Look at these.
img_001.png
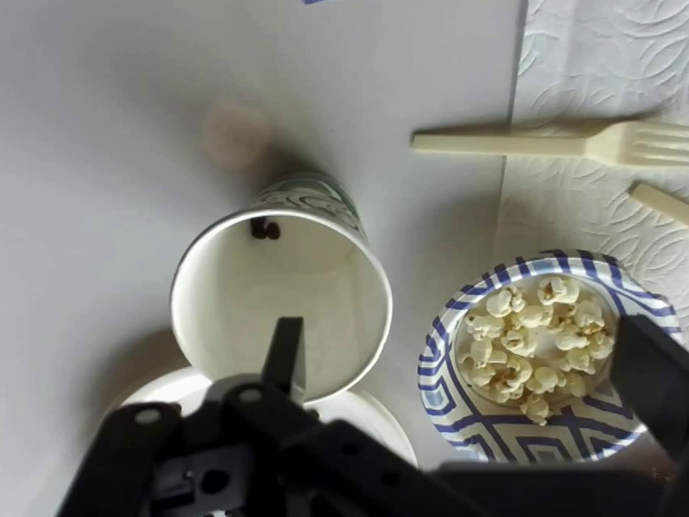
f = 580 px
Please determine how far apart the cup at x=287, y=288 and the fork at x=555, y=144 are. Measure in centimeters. 16.2
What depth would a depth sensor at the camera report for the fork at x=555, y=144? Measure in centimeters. 29.7
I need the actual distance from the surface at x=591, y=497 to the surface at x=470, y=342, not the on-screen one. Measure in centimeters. 26.4
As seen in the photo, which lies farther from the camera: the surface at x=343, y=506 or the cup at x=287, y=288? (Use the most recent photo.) cup at x=287, y=288
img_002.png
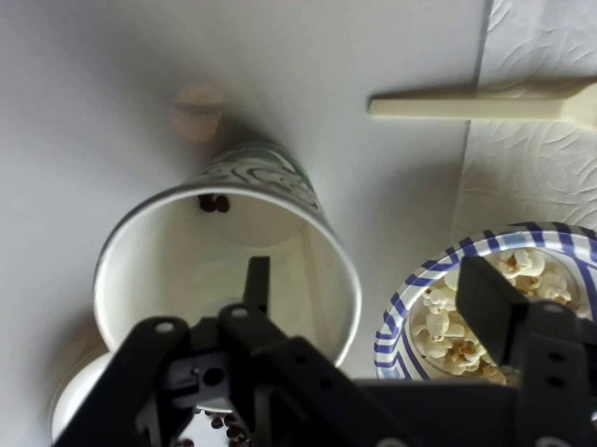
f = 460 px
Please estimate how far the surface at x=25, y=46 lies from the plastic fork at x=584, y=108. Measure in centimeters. 27.0
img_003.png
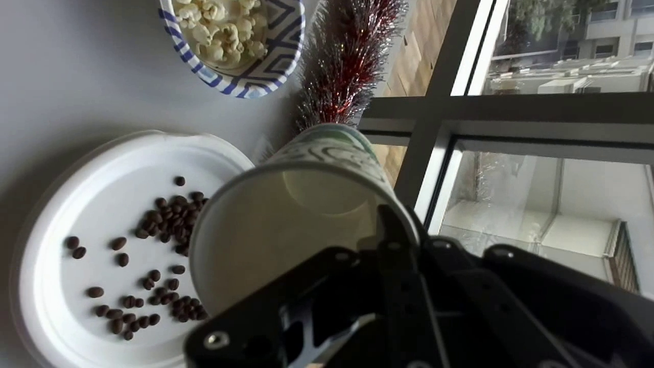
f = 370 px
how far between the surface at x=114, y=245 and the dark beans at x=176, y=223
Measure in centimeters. 4.9
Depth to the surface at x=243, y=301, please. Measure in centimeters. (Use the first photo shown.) 28.8
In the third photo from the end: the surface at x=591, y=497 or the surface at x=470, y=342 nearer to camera surface at x=591, y=497
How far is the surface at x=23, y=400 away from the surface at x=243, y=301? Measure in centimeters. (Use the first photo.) 20.7
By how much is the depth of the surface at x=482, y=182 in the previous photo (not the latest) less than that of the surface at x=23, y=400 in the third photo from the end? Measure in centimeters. 14.4
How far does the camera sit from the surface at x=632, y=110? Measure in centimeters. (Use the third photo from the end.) 29.8
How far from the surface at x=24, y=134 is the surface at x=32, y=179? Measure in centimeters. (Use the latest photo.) 2.9
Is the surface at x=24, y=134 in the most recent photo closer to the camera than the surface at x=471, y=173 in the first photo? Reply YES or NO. YES.
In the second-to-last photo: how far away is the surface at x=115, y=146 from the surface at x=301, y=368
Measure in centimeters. 19.0
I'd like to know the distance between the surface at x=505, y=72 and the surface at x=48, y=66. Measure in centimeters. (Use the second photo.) 22.2
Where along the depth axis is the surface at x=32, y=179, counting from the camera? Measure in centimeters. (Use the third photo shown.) 24.9
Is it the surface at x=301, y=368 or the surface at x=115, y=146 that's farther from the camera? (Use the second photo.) surface at x=115, y=146
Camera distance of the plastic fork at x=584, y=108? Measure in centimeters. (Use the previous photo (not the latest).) 22.2
